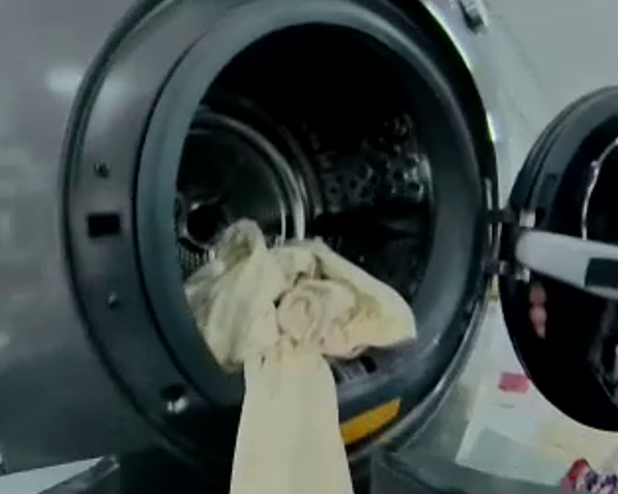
The depth of the spot at pixel (x=99, y=138) is 0.129 meters.
From where the picture was taken, the spot at pixel (x=52, y=286) is about 0.106 meters away.
Between the spot at pixel (x=166, y=337) and the spot at pixel (x=256, y=156), the more distant from the lens is the spot at pixel (x=256, y=156).
From the camera, the spot at pixel (x=498, y=207) is more distant than the spot at pixel (x=63, y=264) by 0.278 meters.
The depth of the spot at pixel (x=67, y=339) is 0.110 meters.
Measured point to point, the spot at pixel (x=498, y=207) and the spot at pixel (x=166, y=337) are 0.422 meters apart.
A string stretched from the spot at pixel (x=63, y=264) to the spot at pixel (x=52, y=286) would measure 0.012 meters.
